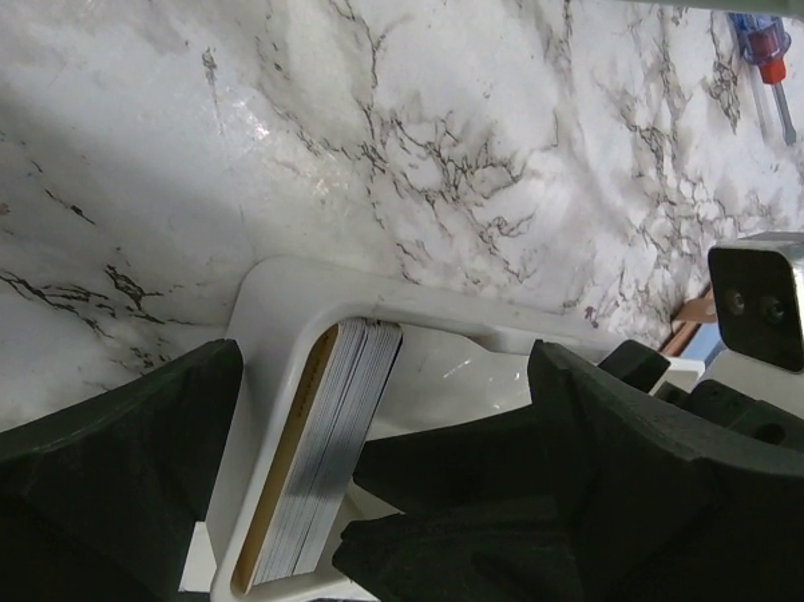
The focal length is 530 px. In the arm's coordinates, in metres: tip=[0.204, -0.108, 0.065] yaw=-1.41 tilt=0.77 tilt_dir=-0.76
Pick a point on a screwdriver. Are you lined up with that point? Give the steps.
Screwdriver: pixel (764, 39)
Going straight down, the gripper lands at: (383, 353)
Error right in the picture ~ 0.302 m
Error up in the picture ~ 0.083 m
Picture right, in the arm's axes = (cos(yaw), sin(yaw)) = (cos(-1.41), sin(-1.41)) = (0.160, -0.987)
Picture up, in the arm's axes = (-sin(yaw), cos(yaw)) = (0.987, 0.160)
Move = error right * picture right + error up * picture up = 0.302 * (0.160, -0.987) + 0.083 * (0.987, 0.160) = (0.130, -0.285) m
Goal = tip + move = (0.204, -0.108) + (0.130, -0.285) = (0.334, -0.393) m
Distance to move = sqrt(0.130**2 + (-0.285)**2) = 0.313 m
Lined up (within 0.02 m)? 0.313 >= 0.02, so no
